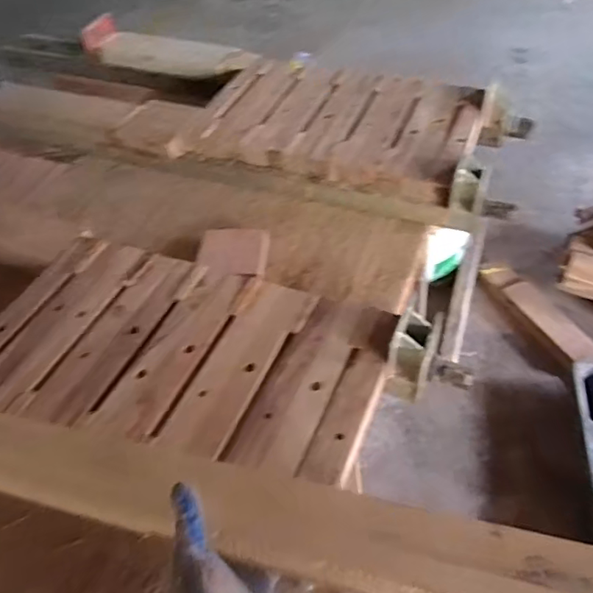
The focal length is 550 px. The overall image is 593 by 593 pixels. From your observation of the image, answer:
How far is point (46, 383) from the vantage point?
809 mm

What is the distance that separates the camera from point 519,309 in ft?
6.075

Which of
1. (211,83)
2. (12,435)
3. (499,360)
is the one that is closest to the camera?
(12,435)

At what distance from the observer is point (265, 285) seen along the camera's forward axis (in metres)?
0.892

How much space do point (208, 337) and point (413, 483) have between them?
941 millimetres

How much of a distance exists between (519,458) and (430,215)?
81.5cm

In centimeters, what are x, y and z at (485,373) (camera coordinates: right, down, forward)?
(58.0, 23.6, 166.9)

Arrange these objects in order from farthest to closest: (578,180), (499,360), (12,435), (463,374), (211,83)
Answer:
(578,180) > (499,360) > (211,83) > (463,374) > (12,435)

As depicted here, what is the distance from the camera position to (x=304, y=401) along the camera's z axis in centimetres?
74.8

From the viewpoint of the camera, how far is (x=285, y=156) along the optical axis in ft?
3.673

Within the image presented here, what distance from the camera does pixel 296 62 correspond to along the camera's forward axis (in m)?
1.309

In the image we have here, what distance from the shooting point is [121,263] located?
942 mm

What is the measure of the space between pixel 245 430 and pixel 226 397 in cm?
5.9

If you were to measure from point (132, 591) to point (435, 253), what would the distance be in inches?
56.41

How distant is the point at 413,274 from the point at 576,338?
3.270 feet

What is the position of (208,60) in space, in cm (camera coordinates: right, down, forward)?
(-21.3, -57.8, 136.4)

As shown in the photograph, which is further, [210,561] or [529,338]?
[529,338]

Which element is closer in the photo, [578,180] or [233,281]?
[233,281]

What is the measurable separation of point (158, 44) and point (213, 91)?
193 millimetres

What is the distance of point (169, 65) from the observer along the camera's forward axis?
54.49 inches

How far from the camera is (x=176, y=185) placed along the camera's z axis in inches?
50.93

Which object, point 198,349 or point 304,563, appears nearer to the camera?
point 304,563

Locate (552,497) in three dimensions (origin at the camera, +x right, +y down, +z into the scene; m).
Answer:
(0.659, 0.517, 1.392)
